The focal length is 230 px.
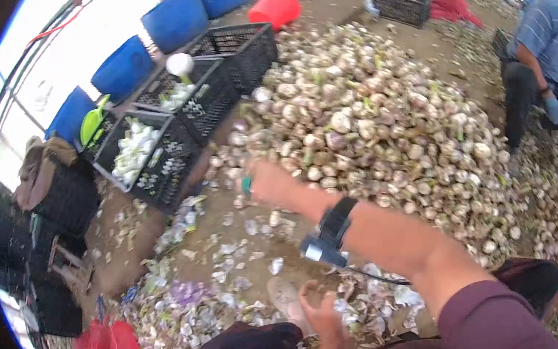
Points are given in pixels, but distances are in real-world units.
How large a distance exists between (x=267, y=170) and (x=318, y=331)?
280 millimetres

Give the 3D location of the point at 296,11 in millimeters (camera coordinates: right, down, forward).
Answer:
(57, -989, 1107)

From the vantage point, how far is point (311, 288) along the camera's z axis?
0.398 m

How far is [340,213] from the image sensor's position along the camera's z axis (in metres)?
0.270

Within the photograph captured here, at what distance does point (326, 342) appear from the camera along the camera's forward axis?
28.6 centimetres

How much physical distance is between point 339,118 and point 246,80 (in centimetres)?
50.4

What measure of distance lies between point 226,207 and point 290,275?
0.375 m

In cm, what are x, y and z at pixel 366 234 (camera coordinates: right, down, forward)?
(10.1, 7.1, 24.4)

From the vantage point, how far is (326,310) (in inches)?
12.73

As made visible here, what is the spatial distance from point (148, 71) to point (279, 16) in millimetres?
1158

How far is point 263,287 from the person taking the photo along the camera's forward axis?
682 mm

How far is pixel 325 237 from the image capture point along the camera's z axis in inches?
11.08

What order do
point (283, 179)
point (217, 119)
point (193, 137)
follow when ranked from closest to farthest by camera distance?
point (283, 179) → point (193, 137) → point (217, 119)

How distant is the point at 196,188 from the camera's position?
3.034ft

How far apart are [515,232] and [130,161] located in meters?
1.606

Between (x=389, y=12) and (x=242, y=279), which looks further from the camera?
(x=389, y=12)

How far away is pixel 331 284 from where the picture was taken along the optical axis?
25.79 inches

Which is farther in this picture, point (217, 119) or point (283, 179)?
point (217, 119)

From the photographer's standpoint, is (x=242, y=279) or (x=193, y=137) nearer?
(x=242, y=279)

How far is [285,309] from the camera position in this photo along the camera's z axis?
0.609 m

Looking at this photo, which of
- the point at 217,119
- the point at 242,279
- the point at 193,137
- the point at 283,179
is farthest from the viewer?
the point at 217,119

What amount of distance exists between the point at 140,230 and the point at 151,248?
96mm

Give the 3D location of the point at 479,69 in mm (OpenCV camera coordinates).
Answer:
(1310, -739, 932)
